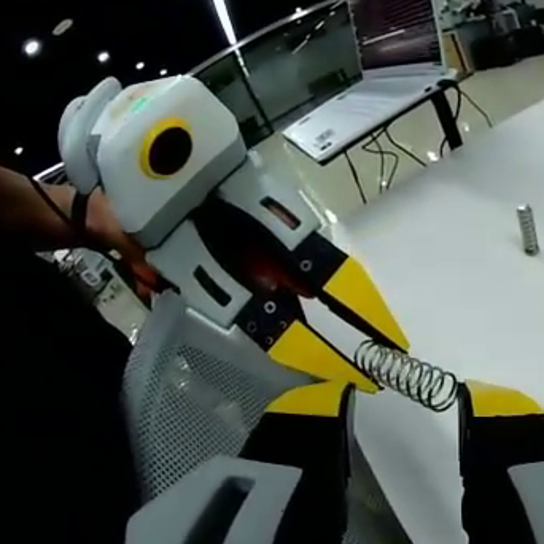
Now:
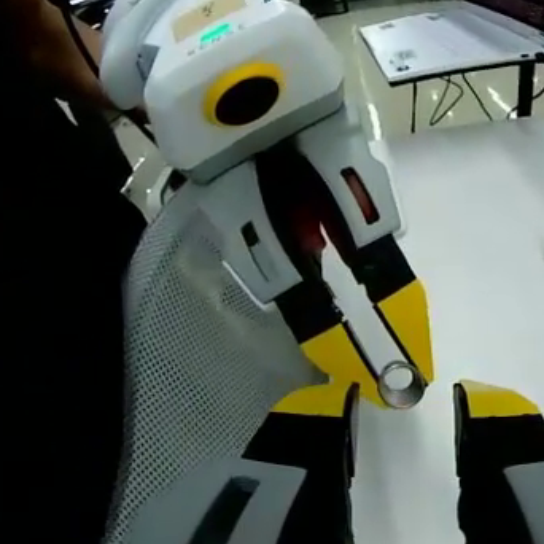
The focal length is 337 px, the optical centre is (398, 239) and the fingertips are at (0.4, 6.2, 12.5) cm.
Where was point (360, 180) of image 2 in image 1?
[278, 204]
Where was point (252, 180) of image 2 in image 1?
[193, 233]
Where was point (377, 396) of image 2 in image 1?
[370, 385]
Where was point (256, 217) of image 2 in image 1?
[203, 260]
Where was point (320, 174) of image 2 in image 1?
[244, 210]
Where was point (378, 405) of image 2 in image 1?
[371, 392]
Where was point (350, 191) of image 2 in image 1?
[272, 213]
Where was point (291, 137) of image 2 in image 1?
[215, 190]
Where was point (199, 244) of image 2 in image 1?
[188, 355]
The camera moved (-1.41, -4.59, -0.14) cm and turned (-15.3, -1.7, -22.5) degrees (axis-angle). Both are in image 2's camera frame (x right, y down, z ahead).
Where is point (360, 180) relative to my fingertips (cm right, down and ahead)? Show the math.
Same point in image 1: (278, 204)
Lens distortion: small
Corrected for the turn = (278, 204) rotated by (15.3, 1.7, 22.5) degrees = (322, 65)
Shift in y = 65 - 180 = -115 px
Pixels from centre = 65 - 239 = -174 px
Depth = (focal length × move down - pixels from centre × move ahead) / shift = (337 × (-4.59) - (-174) × (-0.14)) / (-115) = (-1546.83 - 24.36) / (-115) = -1571.19 / (-115) = 13.7 cm
Right of the camera = (x - centre x) × depth / focal length = (360 - 398) × 13.7 / 337 = -1.5 cm
Down from the camera = (y - centre y) × depth / focal length = (180 - 239) × 13.7 / 337 = -2.4 cm
From the fingertips = (right, down, depth) - fingertips = (-1.5, -2.4, 13.7) - (0.4, 6.2, 12.5) = (-1.9, -8.6, 1.2) cm
Is that point where the fingertips would close? no
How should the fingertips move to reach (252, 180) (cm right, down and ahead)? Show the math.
Same point in image 1: (193, 233)
Lens distortion: noticeable, but triangulation still works here
Corrected for the turn = (193, 233) rotated by (15.3, 1.7, 22.5) degrees = (229, 61)
Shift in y = 61 - 180 = -119 px
Pixels from centre = 61 - 239 = -178 px
Depth = (focal length × move down - pixels from centre × move ahead) / shift = (337 × (-4.59) - (-178) × (-0.14)) / (-119) = (-1546.83 - 24.92) / (-119) = -1571.75 / (-119) = 13.2 cm
Right of the camera ≈ -6.2 cm
Down from the camera ≈ -2.5 cm
From the fingertips = (right, down, depth) - fingertips = (-6.2, -2.5, 13.2) - (0.4, 6.2, 12.5) = (-6.6, -8.7, 0.7) cm
Is that point where the fingertips would close? no
